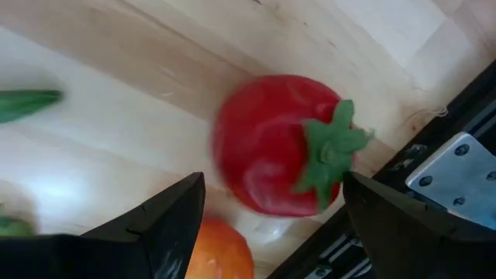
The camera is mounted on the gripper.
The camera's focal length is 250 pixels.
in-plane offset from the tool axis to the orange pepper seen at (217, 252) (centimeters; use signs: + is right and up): -3.1, -6.2
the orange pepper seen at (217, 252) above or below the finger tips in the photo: below
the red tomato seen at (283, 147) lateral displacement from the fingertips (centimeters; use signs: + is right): 0.2
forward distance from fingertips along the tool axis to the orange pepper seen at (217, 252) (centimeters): 2.4
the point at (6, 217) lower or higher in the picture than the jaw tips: lower
